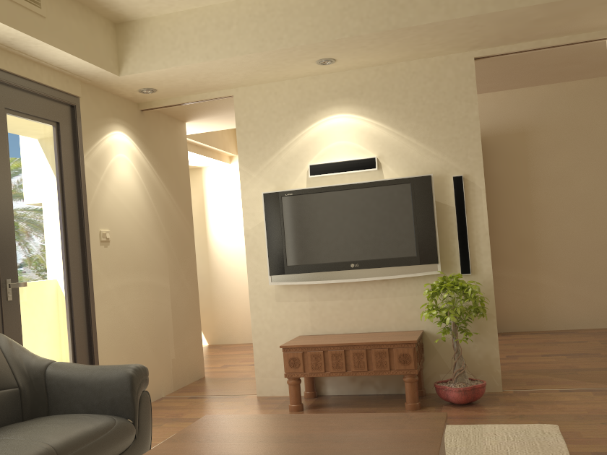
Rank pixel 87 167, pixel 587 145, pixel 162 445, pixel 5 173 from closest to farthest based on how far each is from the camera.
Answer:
1. pixel 162 445
2. pixel 5 173
3. pixel 87 167
4. pixel 587 145

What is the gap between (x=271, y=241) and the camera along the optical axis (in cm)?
520

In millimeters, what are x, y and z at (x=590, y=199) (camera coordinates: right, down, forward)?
(3432, -331, 7675)

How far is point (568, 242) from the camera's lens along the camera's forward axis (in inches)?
304

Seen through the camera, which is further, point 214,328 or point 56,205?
point 214,328

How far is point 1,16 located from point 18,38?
254mm

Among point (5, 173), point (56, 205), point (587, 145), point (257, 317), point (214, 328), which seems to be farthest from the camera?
point (214, 328)

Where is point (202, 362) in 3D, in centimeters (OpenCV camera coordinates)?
(-102, 137, 646)

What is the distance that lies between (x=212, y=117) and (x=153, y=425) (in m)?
3.14

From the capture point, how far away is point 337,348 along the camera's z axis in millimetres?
4618

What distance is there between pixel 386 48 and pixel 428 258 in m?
1.59

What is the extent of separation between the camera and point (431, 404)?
4595 millimetres

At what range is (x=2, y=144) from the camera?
403cm

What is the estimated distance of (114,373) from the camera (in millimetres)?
3306

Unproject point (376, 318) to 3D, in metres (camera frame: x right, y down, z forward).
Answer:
(0.58, 0.73, 5.08)

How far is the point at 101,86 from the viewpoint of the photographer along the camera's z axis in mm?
5064

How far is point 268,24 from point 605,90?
195 inches

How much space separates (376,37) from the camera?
4430mm

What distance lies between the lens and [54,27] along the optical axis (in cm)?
413

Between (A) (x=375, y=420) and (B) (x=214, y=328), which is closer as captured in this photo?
(A) (x=375, y=420)

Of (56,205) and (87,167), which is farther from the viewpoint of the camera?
(87,167)

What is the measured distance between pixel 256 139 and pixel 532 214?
408cm

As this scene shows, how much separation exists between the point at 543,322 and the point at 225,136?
15.3ft
